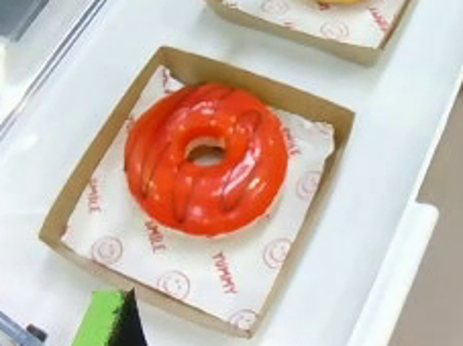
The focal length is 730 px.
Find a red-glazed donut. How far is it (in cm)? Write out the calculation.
Pixel: (198, 200)
Opposite edges: (125, 159), (286, 159)
Apparent size = 286 − 125 = 161 px
True size ≈ 9.1 cm
Distance = focal length × true size / apparent size = 730 × 9.1 / 161 = 41.3 cm
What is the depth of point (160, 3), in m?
0.508
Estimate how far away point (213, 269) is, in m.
0.400
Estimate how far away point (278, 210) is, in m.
0.416
